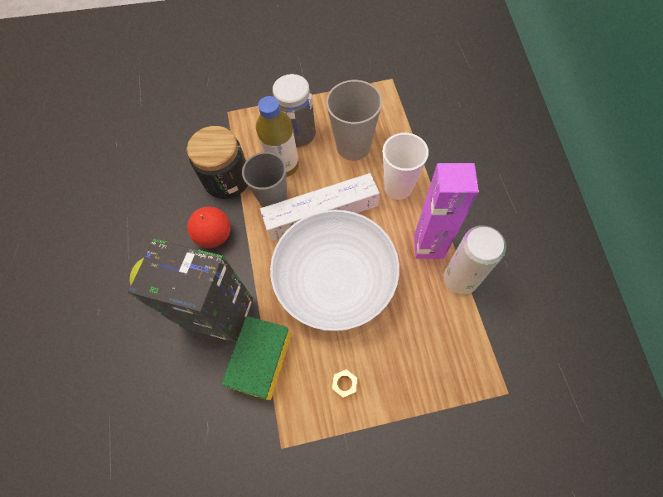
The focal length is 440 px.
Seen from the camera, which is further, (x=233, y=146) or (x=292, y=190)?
(x=292, y=190)

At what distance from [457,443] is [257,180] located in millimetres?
485

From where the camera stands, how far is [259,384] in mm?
577

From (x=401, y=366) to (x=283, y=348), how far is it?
0.553 ft

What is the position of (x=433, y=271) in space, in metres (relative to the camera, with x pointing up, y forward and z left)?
(-0.035, 0.673, -0.157)

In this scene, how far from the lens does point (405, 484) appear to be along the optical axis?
0.560 meters

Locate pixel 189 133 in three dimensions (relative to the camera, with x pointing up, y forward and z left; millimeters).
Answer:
(210, 798, 260)

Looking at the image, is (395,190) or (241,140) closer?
(395,190)

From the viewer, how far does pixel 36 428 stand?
605 millimetres

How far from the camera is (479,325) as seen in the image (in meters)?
0.636

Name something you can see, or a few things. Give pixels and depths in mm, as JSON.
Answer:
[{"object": "sponge", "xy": [257, 358], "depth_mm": 591}, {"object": "cup", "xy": [354, 108], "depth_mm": 731}, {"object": "nut", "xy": [340, 376], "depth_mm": 599}, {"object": "jar", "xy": [217, 161], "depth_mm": 652}]

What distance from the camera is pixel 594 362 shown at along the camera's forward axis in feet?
2.004

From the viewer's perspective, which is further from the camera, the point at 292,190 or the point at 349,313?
the point at 292,190

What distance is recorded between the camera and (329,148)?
772mm

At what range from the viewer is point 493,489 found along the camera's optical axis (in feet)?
1.817

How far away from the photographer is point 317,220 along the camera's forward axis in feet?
2.185

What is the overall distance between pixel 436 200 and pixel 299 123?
30.2 centimetres

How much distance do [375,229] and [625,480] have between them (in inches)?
17.96
